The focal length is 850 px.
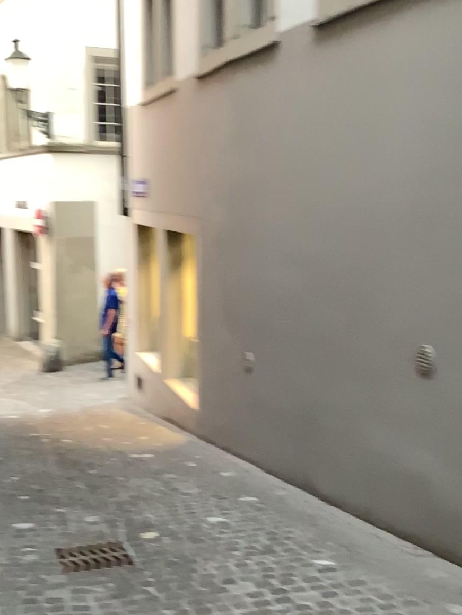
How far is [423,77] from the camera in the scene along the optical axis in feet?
13.9

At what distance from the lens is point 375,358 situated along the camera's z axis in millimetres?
4762

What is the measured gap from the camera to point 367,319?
483cm

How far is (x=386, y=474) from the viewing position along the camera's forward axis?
4.67 meters

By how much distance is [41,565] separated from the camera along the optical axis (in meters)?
4.19

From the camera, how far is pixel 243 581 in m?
3.91
